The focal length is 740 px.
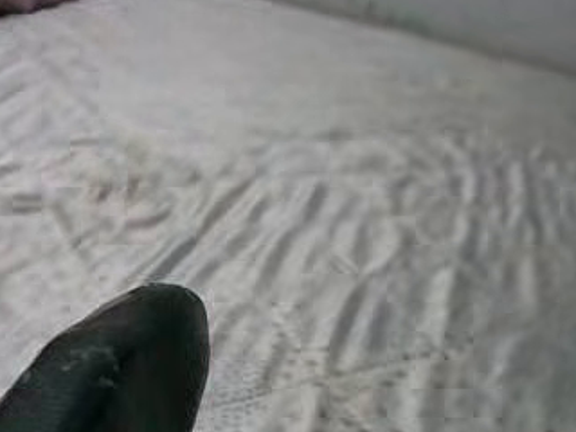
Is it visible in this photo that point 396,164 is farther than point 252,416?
Yes

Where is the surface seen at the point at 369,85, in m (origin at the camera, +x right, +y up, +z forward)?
(0.120, 0.188, 1.076)

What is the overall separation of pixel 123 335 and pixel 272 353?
421mm

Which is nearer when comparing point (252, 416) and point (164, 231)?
point (252, 416)

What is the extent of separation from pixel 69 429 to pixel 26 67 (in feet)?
3.036

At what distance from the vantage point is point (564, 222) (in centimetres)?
74.8

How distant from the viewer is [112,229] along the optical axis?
0.614 m

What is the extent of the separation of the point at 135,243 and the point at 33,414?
0.540 m

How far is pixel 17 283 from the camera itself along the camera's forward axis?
0.531 meters

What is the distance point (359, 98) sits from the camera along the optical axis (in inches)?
39.91

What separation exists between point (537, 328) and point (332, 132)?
1.293 ft

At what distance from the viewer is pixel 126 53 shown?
103.4 cm

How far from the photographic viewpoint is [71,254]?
0.573 meters

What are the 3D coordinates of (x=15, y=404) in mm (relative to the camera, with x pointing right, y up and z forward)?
(-24, -17, 68)

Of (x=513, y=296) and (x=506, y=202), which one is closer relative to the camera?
(x=513, y=296)

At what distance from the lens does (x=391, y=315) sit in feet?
1.804

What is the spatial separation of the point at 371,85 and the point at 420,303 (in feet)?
1.863

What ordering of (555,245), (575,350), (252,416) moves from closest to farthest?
1. (252,416)
2. (575,350)
3. (555,245)

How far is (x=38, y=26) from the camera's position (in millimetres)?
1084

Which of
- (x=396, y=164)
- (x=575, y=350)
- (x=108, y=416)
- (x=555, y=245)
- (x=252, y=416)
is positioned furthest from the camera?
(x=396, y=164)

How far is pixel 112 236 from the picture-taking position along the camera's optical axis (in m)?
0.605

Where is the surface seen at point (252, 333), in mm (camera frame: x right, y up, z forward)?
(-24, -82, 509)

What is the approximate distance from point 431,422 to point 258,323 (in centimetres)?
14.2
